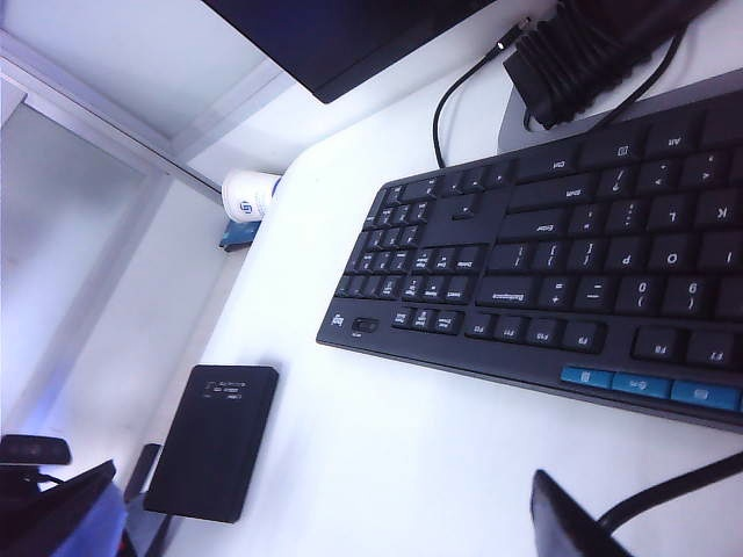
the keyboard at (569,267) side-to-side offset from the fingertips (inches; use signs: + is right) = 3.8
the keyboard at (569,267) depth along approach from the gripper tips (inches) = 6.1
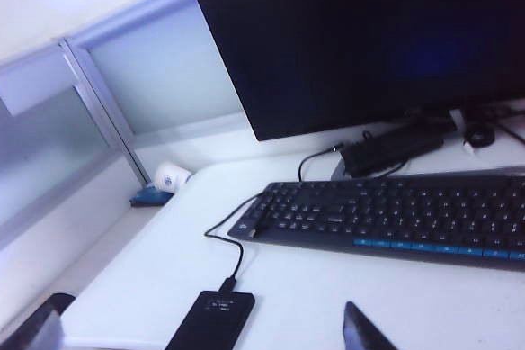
the keyboard at (454,219) side-to-side offset from the fingertips (inches; positive means right) = 9.4
the keyboard at (454,219) depth along approach from the gripper tips (inches) = 11.6
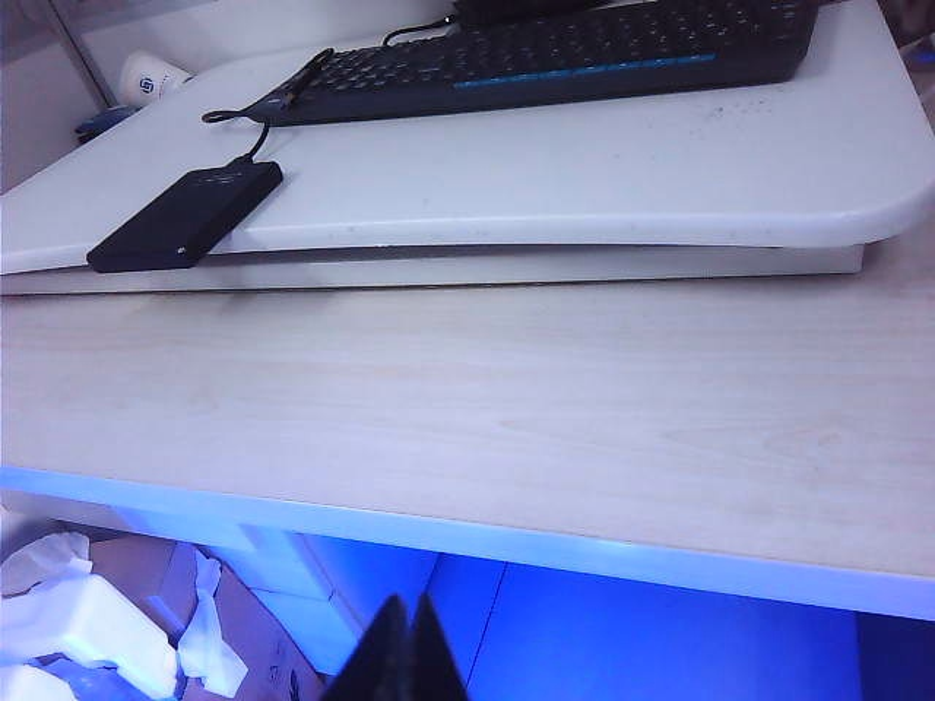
the keyboard at (663,44) side-to-side offset from the fingertips (inches; positive means right) = 4.9
the keyboard at (663,44) depth along approach from the gripper tips (inches) = 16.5
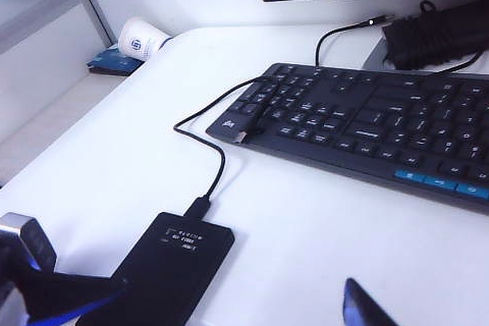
the keyboard at (462,141) side-to-side offset from the fingertips (inches; use signs: + is right) = 7.4
the keyboard at (462,141) depth along approach from the gripper tips (inches) = 9.5
